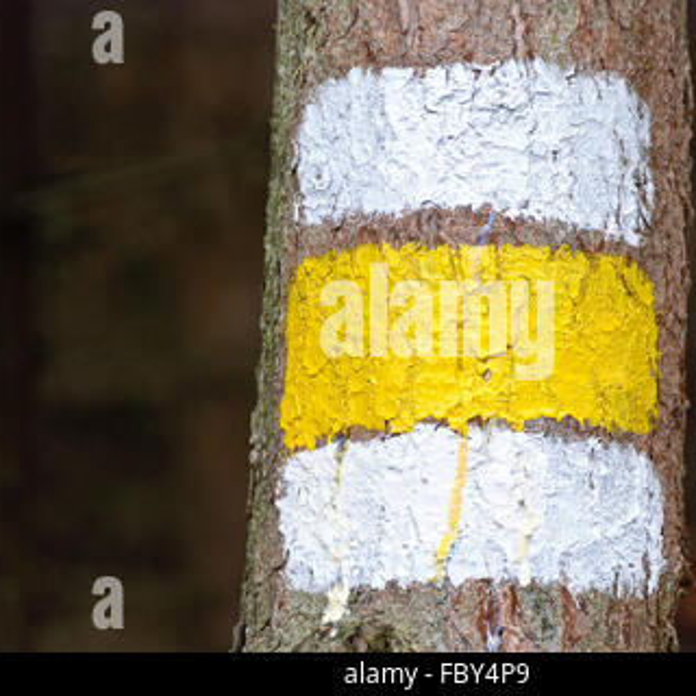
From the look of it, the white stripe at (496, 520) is 45.1 centimetres from the camera.
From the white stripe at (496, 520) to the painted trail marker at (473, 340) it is 3.6 centimetres.
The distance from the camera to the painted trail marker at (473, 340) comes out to 45.3 centimetres.
